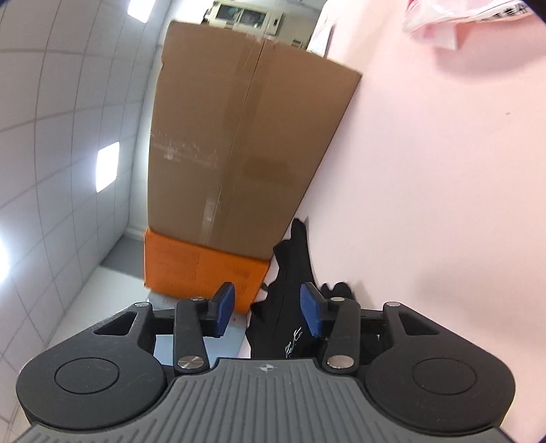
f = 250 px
measured depth of the cardboard box at pixel <239, 153>	41 cm
nearer of pixel <295, 340> and pixel <262, 156>	Pixel <295, 340>
pixel <429, 275> observed depth	13 cm
more distant: pixel <198, 180> or pixel <112, 279>	Pixel <112, 279>
range the cardboard box at pixel <239, 153> to pixel <429, 275>	35 cm
